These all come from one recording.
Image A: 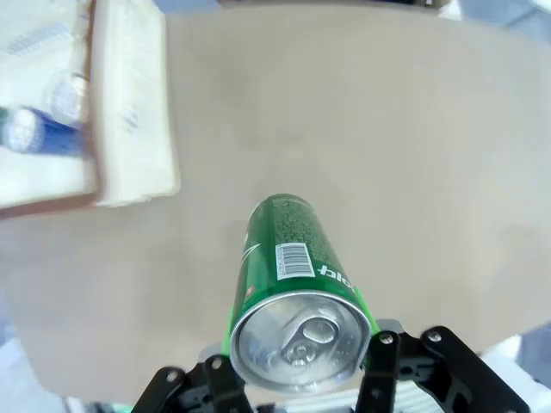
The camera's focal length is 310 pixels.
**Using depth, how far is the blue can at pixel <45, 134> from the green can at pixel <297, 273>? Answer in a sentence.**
The distance of the blue can at pixel <45, 134> from the green can at pixel <297, 273> is about 312 millimetres.

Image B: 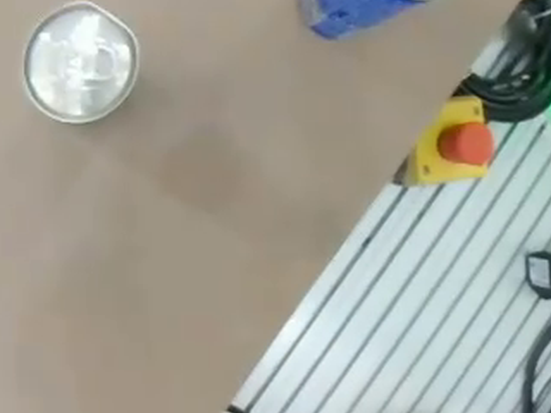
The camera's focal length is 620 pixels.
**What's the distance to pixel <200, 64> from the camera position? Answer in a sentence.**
The distance between the camera and pixel <200, 64> comes out to 405 millimetres.

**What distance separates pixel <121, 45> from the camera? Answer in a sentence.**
Measured from the camera, pixel <121, 45> is 270 millimetres away.

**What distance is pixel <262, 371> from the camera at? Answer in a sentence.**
The distance from the camera to pixel <262, 371> is 575 millimetres.

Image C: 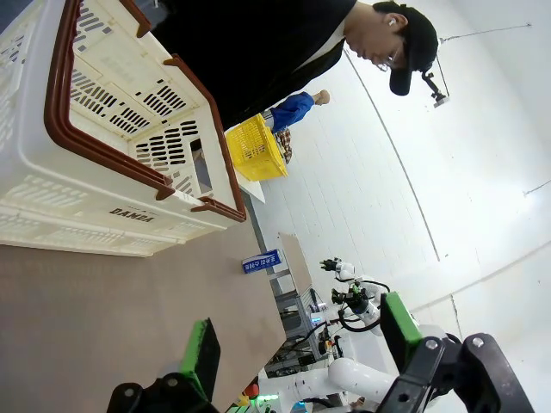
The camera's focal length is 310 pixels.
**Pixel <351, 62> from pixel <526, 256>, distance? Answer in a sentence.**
The segment joining pixel <351, 62> and pixel <526, 256> has a length of 4432 millimetres.

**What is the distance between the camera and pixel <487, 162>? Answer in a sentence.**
Looking through the camera, pixel <487, 162> is about 4069 millimetres away.

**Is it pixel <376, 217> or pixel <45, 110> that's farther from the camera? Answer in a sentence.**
Between pixel <376, 217> and pixel <45, 110>, the object deeper in the scene is pixel <376, 217>.

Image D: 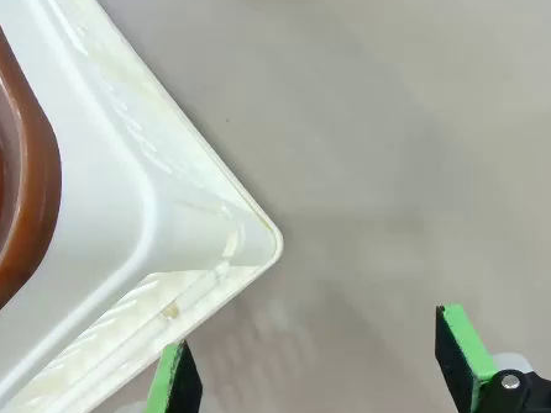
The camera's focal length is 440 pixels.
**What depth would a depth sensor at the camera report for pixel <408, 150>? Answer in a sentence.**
From where the picture was taken, pixel <408, 150> is about 244 millimetres away.

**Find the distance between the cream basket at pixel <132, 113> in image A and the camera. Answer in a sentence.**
In camera coordinates, the cream basket at pixel <132, 113> in image A has a depth of 252 millimetres.

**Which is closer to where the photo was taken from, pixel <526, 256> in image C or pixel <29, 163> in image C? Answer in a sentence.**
Between pixel <526, 256> in image C and pixel <29, 163> in image C, the one that comes first in depth is pixel <29, 163> in image C.

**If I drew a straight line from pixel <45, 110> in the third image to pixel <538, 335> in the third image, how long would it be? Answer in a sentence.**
The Euclidean distance from pixel <45, 110> in the third image to pixel <538, 335> in the third image measures 5495 millimetres.

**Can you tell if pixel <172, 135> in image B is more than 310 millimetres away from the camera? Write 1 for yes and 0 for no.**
1

